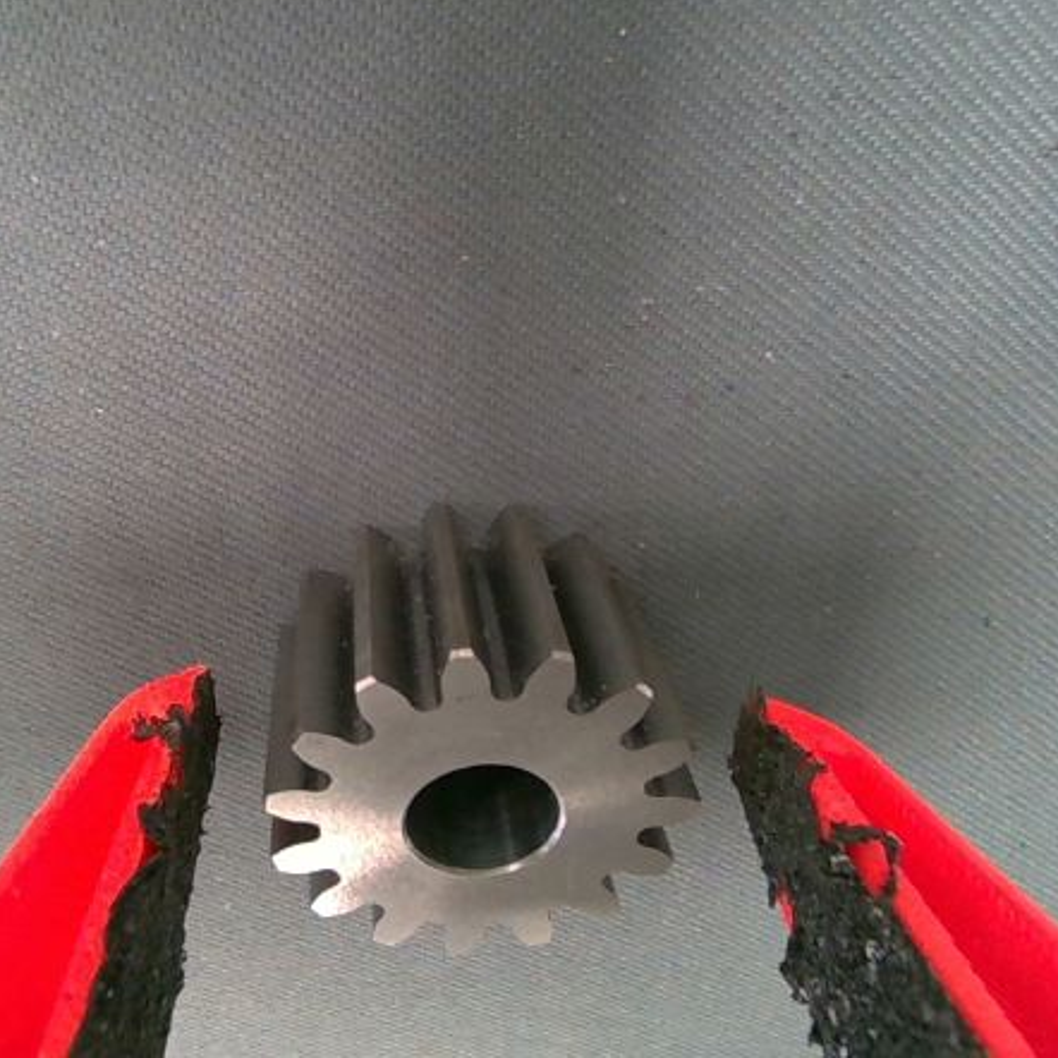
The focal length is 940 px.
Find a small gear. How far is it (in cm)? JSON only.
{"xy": [479, 752], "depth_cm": 8.2}
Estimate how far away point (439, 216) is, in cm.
8.7
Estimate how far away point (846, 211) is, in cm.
8.9
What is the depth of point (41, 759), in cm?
11.9
